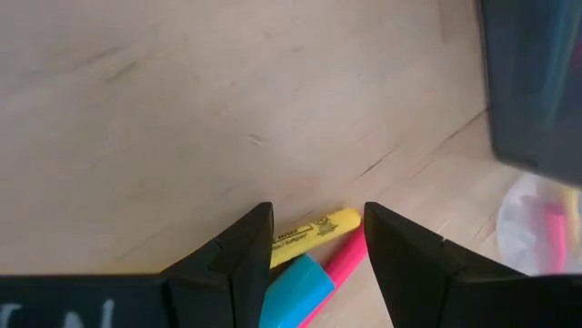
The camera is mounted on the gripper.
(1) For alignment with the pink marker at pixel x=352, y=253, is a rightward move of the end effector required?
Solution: Yes
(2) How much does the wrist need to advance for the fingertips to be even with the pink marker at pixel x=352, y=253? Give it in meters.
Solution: 0.008 meters
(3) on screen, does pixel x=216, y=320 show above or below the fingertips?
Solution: Below
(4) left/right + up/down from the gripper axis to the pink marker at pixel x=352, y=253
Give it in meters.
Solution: 0.015 meters right / 0.022 meters down
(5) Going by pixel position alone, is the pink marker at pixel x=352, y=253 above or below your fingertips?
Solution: Below
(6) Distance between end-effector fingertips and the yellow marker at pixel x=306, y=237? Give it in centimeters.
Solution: 0.9 centimeters
